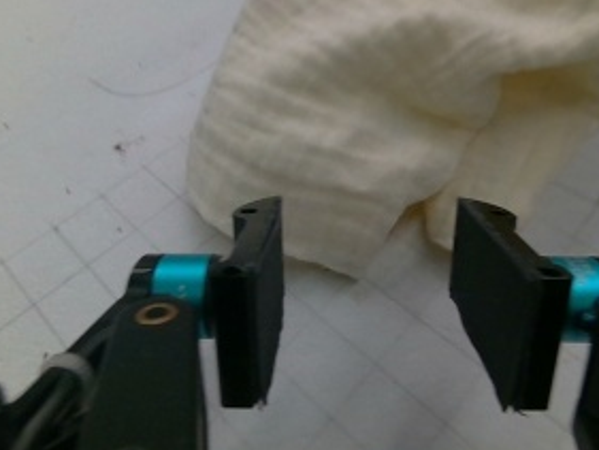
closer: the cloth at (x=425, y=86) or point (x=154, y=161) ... the cloth at (x=425, y=86)
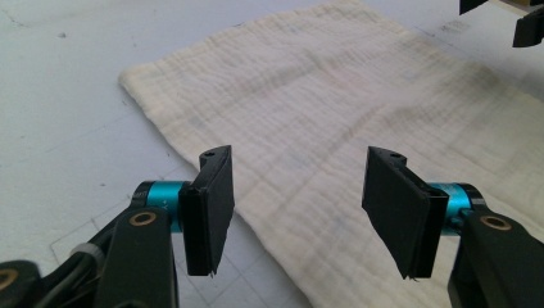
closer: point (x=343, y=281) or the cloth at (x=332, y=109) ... point (x=343, y=281)
